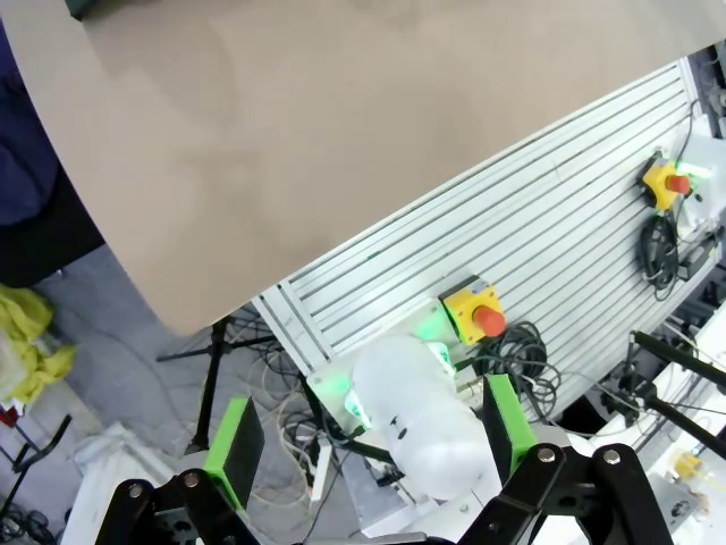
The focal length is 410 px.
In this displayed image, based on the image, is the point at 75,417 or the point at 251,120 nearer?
the point at 251,120

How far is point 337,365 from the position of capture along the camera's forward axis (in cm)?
62.7

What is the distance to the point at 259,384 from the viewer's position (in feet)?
4.79

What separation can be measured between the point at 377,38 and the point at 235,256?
0.894 feet

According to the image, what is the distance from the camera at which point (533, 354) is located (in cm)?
71.3

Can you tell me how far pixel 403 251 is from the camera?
611mm

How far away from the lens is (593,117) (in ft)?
2.06

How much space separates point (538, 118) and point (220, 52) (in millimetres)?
372

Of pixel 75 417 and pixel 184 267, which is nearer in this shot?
pixel 184 267

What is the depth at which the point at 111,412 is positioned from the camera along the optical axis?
134.4cm

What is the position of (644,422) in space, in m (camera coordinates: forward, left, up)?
(0.757, -0.641, -0.328)

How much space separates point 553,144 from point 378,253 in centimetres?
35.4

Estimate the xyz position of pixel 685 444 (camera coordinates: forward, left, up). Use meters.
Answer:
(0.789, -0.843, -0.433)

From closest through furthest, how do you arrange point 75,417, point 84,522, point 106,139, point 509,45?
point 106,139 < point 509,45 < point 84,522 < point 75,417

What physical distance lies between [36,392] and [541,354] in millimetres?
1525

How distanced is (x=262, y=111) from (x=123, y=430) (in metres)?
1.51

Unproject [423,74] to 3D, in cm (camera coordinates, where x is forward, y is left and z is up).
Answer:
(40.2, -6.1, 22.2)

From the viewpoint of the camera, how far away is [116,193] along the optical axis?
1.171ft

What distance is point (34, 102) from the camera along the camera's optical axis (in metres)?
0.30

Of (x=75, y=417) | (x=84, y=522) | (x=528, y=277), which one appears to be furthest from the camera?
(x=75, y=417)

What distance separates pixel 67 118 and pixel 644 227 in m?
0.99

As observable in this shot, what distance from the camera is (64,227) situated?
74.5 centimetres
